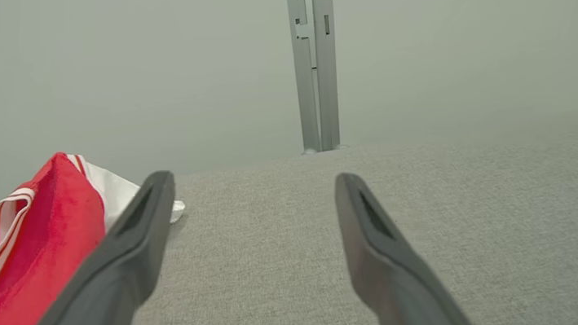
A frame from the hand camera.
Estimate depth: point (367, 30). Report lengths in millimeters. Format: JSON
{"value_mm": 775}
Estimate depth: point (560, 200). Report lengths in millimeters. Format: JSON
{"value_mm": 364}
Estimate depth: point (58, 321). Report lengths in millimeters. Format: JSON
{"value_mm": 60}
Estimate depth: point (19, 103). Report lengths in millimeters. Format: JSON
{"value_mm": 719}
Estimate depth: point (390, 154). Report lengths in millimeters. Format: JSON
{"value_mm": 489}
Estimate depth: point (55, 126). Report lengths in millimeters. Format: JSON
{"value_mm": 749}
